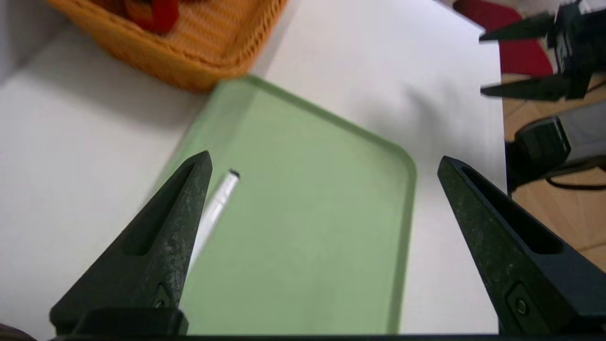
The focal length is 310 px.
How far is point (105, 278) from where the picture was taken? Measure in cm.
Around 6.7 cm
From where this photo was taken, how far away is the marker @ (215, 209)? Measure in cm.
Around 28.4 cm
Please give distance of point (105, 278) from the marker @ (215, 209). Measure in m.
Around 0.221 m
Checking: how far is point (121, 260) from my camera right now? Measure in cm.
Around 7.1 cm
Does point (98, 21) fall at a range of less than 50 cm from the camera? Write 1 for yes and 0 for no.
1
